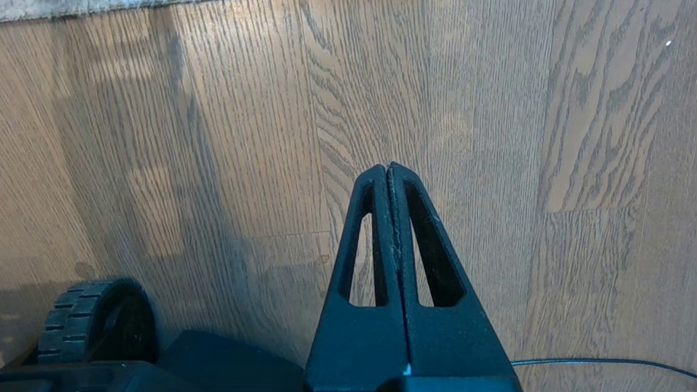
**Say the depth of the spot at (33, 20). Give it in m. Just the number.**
0.414

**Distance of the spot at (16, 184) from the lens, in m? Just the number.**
0.489

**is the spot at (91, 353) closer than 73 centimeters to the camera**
Yep.

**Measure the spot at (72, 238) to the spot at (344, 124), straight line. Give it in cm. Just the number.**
37.6

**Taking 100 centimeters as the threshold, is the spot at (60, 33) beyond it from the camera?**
Nope.

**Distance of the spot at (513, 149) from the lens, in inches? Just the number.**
17.8

